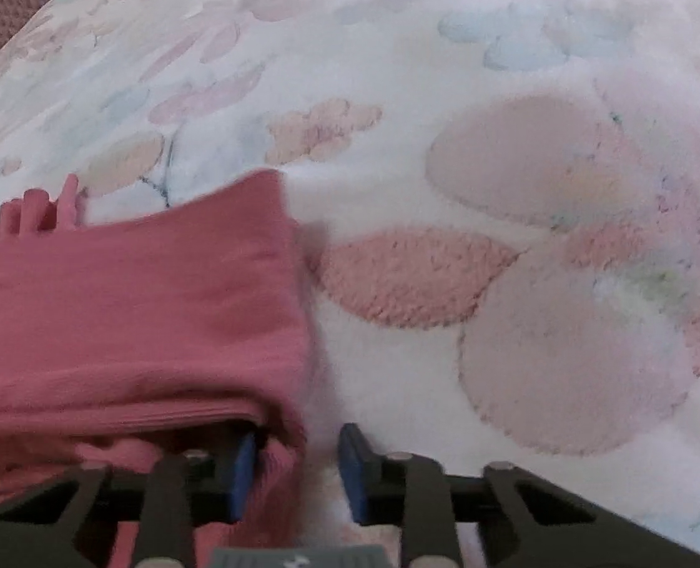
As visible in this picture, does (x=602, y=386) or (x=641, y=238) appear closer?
(x=602, y=386)

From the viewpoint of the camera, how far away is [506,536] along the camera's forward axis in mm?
68

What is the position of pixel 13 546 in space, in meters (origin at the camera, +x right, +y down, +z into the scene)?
(-0.049, 0.038, 0.047)

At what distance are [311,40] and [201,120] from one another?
5.05 inches

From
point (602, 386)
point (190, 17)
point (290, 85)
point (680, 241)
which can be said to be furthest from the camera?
point (190, 17)

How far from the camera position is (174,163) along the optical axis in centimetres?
30.5

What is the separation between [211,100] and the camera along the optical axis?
0.36 metres

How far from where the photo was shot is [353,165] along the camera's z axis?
0.800ft

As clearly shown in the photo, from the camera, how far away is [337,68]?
323mm

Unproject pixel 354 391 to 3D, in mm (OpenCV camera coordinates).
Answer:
(2, 38, 163)

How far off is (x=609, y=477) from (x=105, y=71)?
2.490ft

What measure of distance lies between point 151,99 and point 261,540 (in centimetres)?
43.4

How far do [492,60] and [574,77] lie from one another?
56mm

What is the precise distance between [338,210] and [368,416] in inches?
4.19

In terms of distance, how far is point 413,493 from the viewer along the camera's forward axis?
0.08m

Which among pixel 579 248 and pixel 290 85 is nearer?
pixel 579 248

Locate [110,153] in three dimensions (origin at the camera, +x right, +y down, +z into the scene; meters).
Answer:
(-0.205, -0.118, 0.358)

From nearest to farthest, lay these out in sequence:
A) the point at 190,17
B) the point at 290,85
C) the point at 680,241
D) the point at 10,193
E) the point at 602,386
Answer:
1. the point at 602,386
2. the point at 680,241
3. the point at 290,85
4. the point at 10,193
5. the point at 190,17

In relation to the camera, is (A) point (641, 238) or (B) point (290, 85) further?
(B) point (290, 85)

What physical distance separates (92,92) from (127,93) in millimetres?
138

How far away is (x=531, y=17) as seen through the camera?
0.977ft

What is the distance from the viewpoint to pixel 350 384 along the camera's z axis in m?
0.17

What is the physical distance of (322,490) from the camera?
5.30 inches
